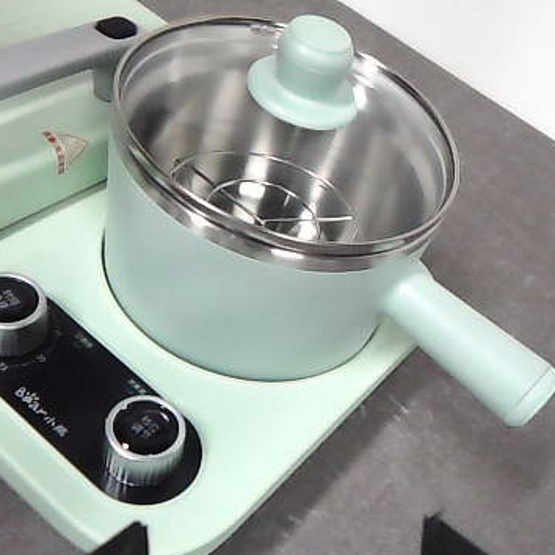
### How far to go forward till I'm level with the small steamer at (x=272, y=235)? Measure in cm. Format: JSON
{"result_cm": 16.6}

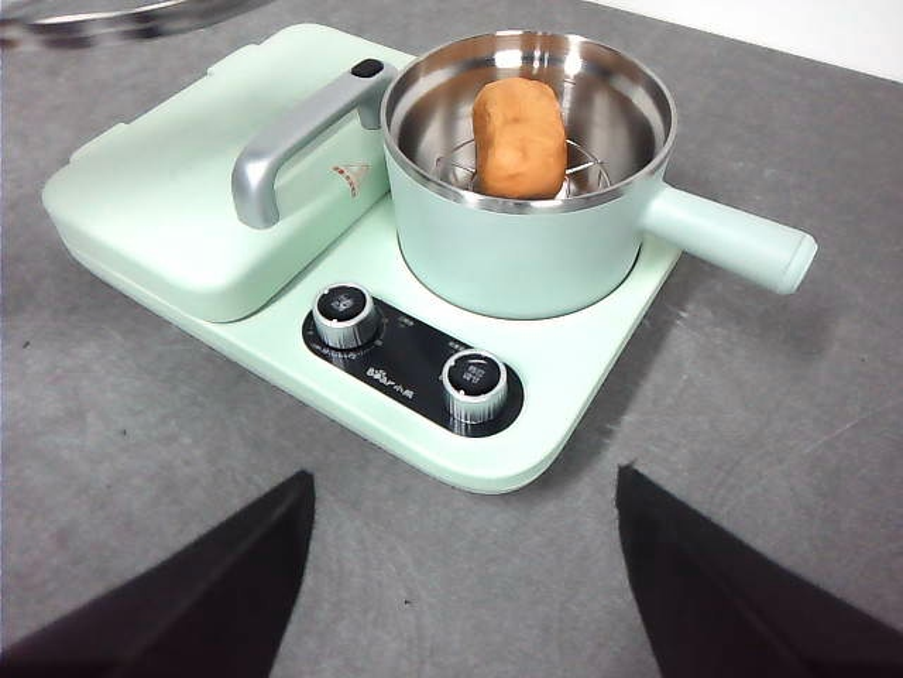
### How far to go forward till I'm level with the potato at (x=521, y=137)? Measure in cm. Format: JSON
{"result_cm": 24.5}

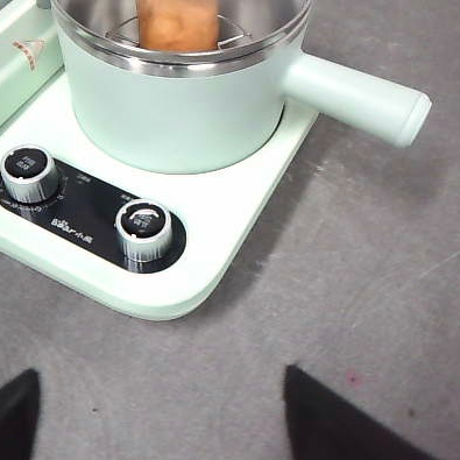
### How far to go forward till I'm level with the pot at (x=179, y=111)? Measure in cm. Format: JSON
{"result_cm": 20.8}

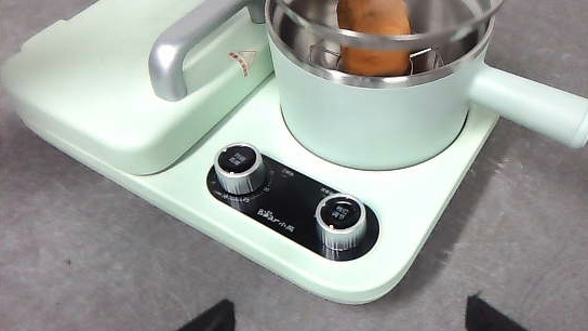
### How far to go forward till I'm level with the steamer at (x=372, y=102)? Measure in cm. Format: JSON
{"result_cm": 20.3}

